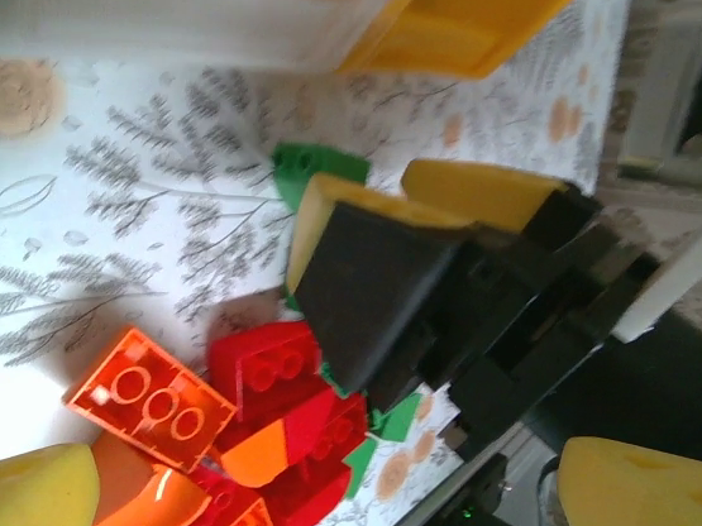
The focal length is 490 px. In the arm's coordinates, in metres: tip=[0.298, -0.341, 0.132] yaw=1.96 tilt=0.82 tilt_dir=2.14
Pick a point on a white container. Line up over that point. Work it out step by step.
White container: pixel (270, 23)
Going straight down, the gripper lands at: (81, 311)
Error right in the picture ≈ 0.056 m
Error up in the picture ≈ 0.092 m
Picture right, in the arm's axes = (cos(yaw), sin(yaw)) = (cos(1.96), sin(1.96)) = (-0.379, 0.925)
Picture up, in the arm's axes = (-sin(yaw), cos(yaw)) = (-0.925, -0.379)
Move = error right · picture right + error up · picture up = 0.056 · (-0.379, 0.925) + 0.092 · (-0.925, -0.379) = (-0.106, 0.017) m
Goal = tip + move = (0.298, -0.341) + (-0.106, 0.017) = (0.192, -0.324) m
Length of the move = √((-0.106)² + 0.017²) = 0.107 m
Lined up to begin with (within 0.02 m)? 0.107 ≥ 0.02, so no
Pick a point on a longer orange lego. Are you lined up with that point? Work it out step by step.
Longer orange lego: pixel (141, 395)
Going straight down, the gripper lands at: (81, 311)
Error right in the picture ≈ 0.008 m
Error up in the picture ≈ -0.028 m
Picture right, in the arm's axes = (cos(yaw), sin(yaw)) = (cos(1.96), sin(1.96)) = (-0.379, 0.925)
Picture up, in the arm's axes = (-sin(yaw), cos(yaw)) = (-0.925, -0.379)
Move = error right · picture right + error up · picture up = 0.008 · (-0.379, 0.925) + (-0.028) · (-0.925, -0.379) = (0.023, 0.018) m
Goal = tip + move = (0.298, -0.341) + (0.023, 0.018) = (0.321, -0.323) m
Length of the move = √(0.023² + 0.018²) = 0.029 m
Lined up (within 0.02 m)? 0.029 ≥ 0.02, so no
